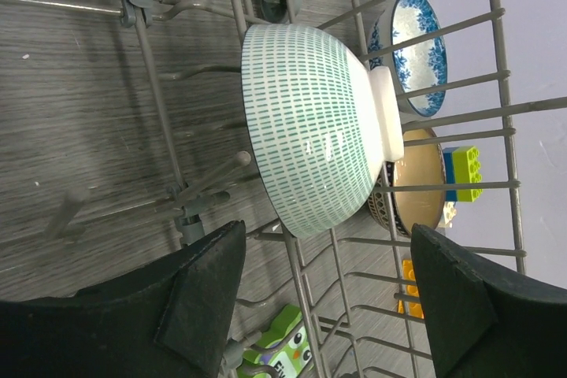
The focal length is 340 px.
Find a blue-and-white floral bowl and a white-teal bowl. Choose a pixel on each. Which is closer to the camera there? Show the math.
Blue-and-white floral bowl: pixel (408, 20), depth: about 35.1 cm
White-teal bowl: pixel (320, 102), depth: about 13.9 cm
Depths: 13.9 < 35.1
Closer to the camera: white-teal bowl
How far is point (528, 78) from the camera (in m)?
0.424
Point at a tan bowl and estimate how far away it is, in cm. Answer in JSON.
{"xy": [417, 169], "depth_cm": 36.4}
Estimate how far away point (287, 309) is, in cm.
26.4
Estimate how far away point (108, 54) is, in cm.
17.9
